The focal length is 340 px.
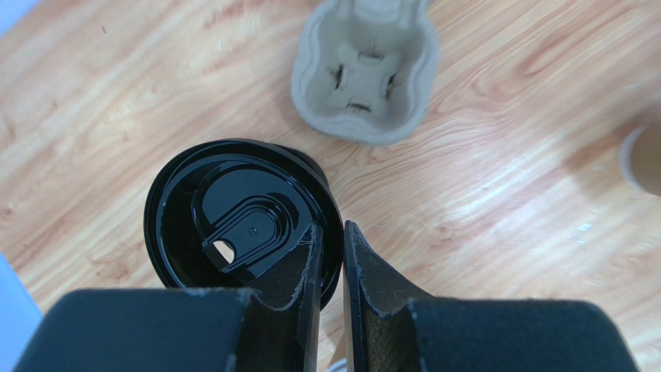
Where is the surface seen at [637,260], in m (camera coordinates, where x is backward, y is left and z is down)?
(-0.299, -0.273, 0.064)

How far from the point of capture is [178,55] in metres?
0.334

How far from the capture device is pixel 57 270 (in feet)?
1.202

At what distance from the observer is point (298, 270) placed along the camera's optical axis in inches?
3.50

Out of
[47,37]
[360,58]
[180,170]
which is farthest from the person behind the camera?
[47,37]

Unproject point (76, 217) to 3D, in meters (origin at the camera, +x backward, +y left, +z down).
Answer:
(-0.359, 0.280, 0.031)

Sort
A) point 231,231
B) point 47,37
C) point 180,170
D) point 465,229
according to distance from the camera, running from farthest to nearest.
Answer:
1. point 47,37
2. point 465,229
3. point 231,231
4. point 180,170

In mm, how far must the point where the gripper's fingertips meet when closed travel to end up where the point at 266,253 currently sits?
37

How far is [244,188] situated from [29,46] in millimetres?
377

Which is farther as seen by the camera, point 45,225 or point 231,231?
point 45,225

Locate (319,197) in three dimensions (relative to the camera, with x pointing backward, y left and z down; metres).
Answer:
(-0.143, 0.006, 0.004)

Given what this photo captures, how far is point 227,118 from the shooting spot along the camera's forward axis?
33.3cm

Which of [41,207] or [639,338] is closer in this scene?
[639,338]

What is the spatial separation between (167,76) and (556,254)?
0.415 metres

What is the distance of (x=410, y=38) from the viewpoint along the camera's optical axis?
10.10 inches

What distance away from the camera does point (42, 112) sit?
35.5cm

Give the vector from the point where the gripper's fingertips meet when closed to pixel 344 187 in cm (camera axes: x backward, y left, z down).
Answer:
(-17.5, -1.0, -2.0)

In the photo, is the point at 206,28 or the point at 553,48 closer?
the point at 553,48

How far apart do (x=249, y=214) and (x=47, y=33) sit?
0.368m

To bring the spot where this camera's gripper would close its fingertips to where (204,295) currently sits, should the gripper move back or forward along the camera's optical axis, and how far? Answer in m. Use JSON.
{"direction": "back", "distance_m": 0.116}

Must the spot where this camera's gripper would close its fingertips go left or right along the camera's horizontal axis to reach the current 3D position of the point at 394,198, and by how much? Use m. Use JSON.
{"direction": "right", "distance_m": 0.057}

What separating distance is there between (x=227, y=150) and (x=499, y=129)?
0.853 feet

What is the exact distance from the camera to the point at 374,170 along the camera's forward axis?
1.051ft

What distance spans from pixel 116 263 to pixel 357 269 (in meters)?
0.365

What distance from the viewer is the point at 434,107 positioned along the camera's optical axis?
310 millimetres

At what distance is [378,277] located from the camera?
0.277ft

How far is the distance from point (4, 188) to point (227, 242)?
374 millimetres
